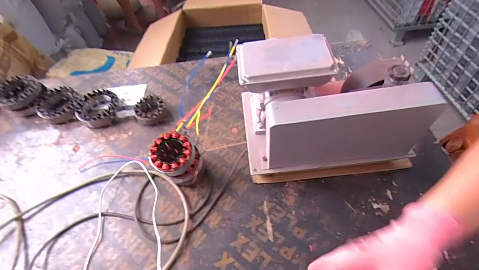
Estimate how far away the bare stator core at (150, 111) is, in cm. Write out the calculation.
Edge pixels: (133, 110), (167, 110)
Actual size ≈ 9.7 cm
Size in pixels = 167 - 133 = 34 px
Focal length ≈ 250 px
Distance from the camera = focal length · actual size / size in pixels = 250 · 9.7 / 34 = 71.3 cm
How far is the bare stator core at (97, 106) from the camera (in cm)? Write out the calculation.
Edge pixels: (75, 108), (118, 108)
Actual size ≈ 12.5 cm
Size in pixels = 118 - 75 = 43 px
Distance from the camera = focal length · actual size / size in pixels = 250 · 12.5 / 43 = 72.7 cm
